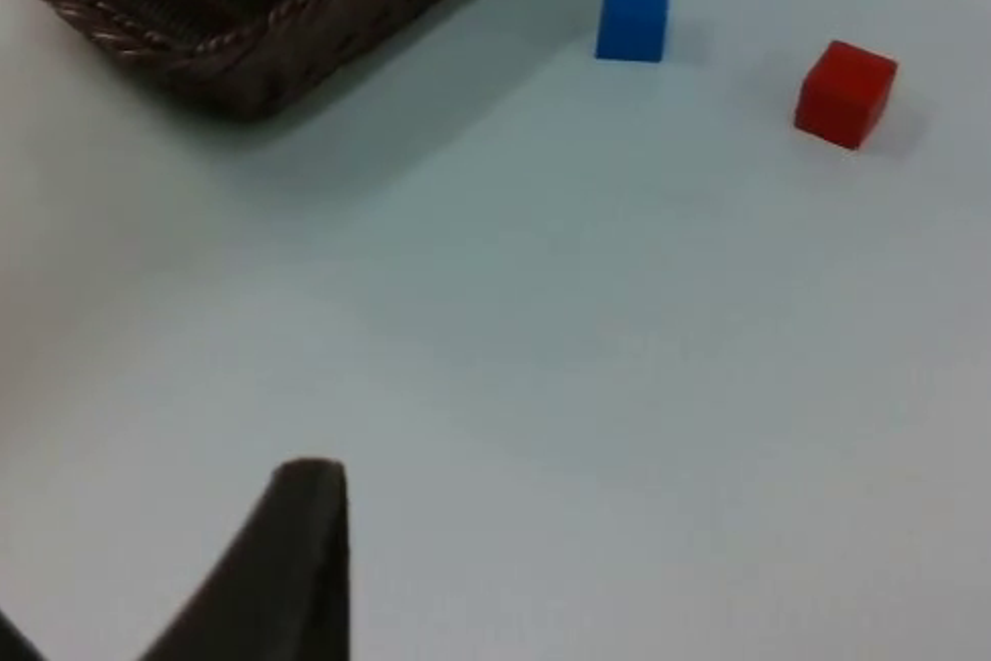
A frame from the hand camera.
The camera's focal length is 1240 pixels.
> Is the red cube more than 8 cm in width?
No
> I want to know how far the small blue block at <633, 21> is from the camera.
The small blue block at <633, 21> sits about 54.8 cm away.
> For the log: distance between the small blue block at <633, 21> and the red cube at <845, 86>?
I get 9.4 cm.
